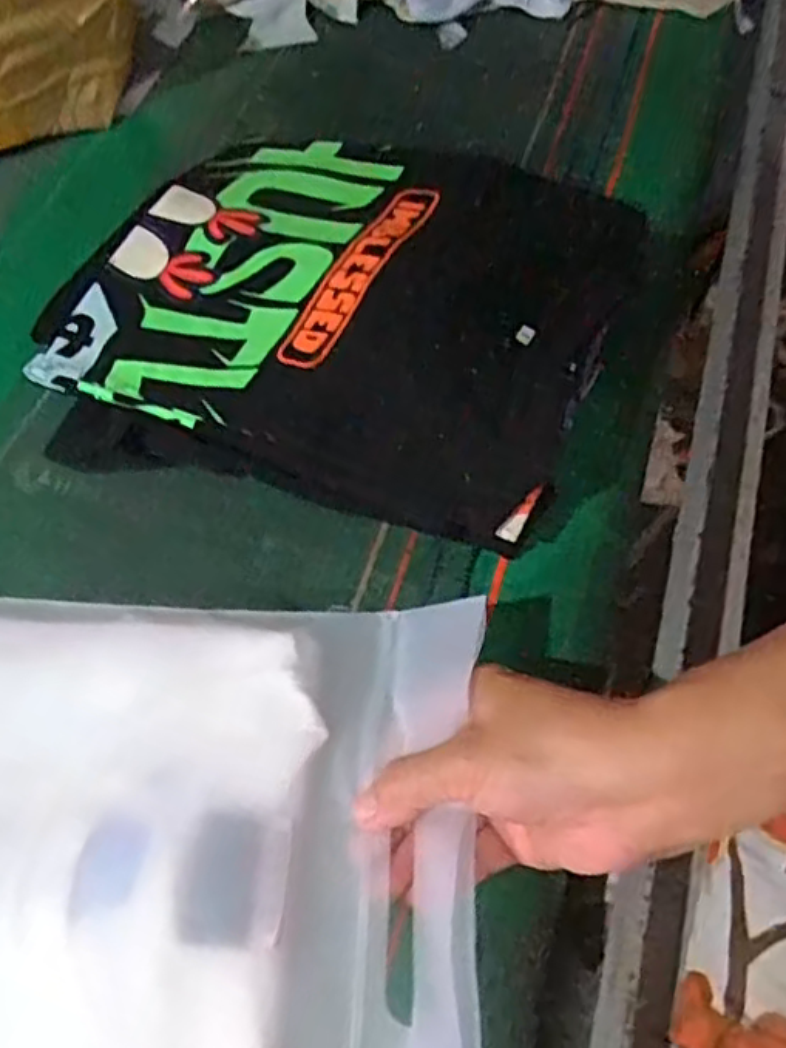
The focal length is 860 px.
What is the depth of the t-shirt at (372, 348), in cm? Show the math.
Edge pixels: (47, 301), (565, 456)
Real span ≈ 28.8 cm
Apparent span = sqrt((565 - 47)^2 + (456 - 301)^2) = 541 px
Depth = focal length * real span / apparent span = 860 * 28.8 / 541 = 45.8 cm
